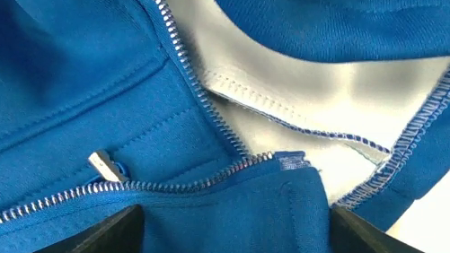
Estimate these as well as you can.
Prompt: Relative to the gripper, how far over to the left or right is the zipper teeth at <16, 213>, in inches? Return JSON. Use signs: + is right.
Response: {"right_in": -3.3}

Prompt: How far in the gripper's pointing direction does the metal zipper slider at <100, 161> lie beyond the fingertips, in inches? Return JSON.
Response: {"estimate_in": 0.5}

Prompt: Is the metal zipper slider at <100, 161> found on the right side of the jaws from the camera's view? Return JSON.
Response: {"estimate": false}

